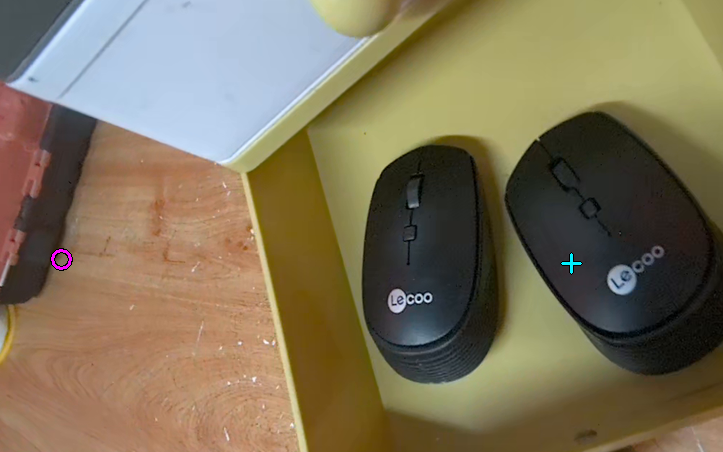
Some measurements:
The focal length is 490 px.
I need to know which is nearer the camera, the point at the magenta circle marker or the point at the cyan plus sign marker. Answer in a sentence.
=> The point at the cyan plus sign marker is closer.
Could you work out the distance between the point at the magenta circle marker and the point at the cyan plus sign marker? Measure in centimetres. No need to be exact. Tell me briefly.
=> ~43 centimeters
